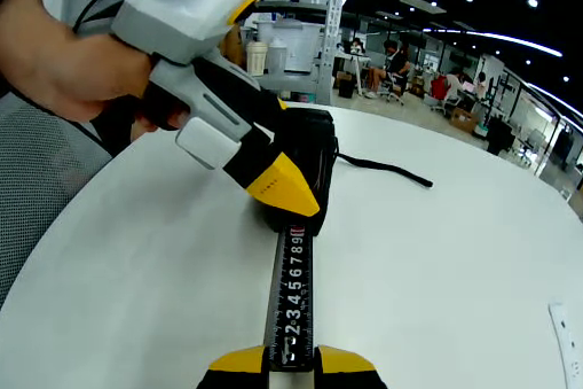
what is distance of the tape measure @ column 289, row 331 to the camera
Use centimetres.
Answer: The tape measure @ column 289, row 331 sits about 12.2cm away.
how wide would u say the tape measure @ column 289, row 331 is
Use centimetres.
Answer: I'd say 2.5cm.
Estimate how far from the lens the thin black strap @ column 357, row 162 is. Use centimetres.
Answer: It's about 28.0cm away.
